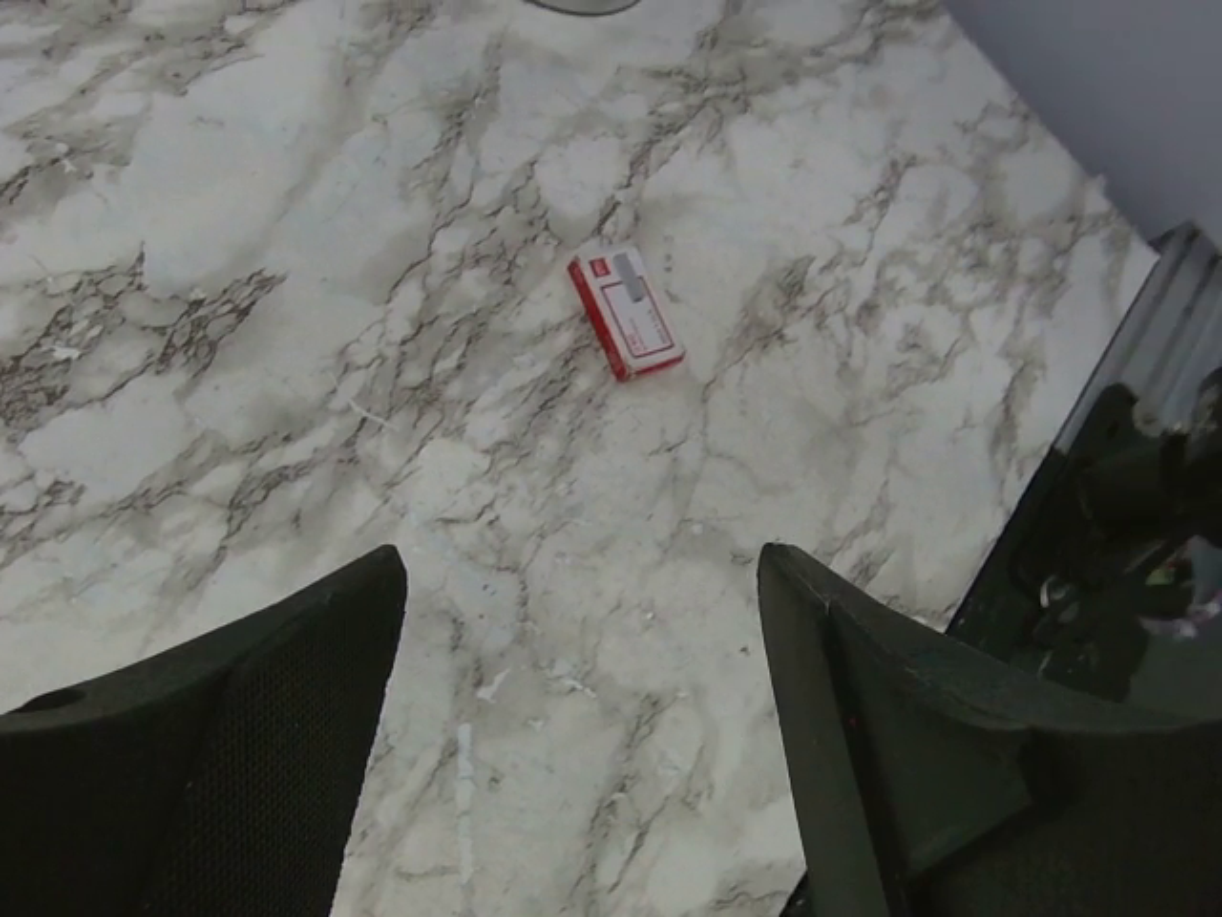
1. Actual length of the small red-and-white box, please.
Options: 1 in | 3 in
3 in
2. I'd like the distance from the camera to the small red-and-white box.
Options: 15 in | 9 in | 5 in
15 in
